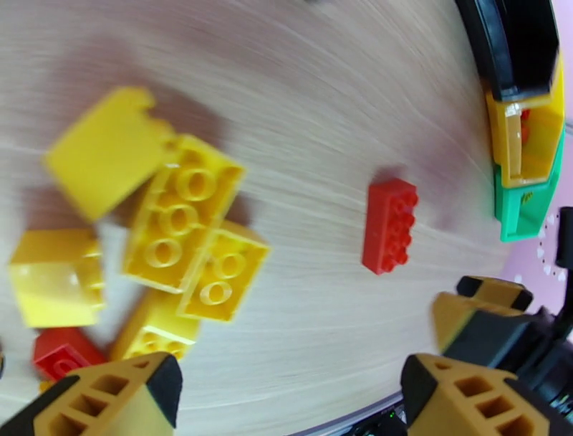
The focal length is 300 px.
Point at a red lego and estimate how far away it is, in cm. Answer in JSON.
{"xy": [392, 198], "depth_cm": 18.7}
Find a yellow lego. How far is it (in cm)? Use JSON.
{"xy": [54, 268], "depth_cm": 8.5}
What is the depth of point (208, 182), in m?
0.12
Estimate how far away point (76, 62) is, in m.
0.08
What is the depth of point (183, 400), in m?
0.19
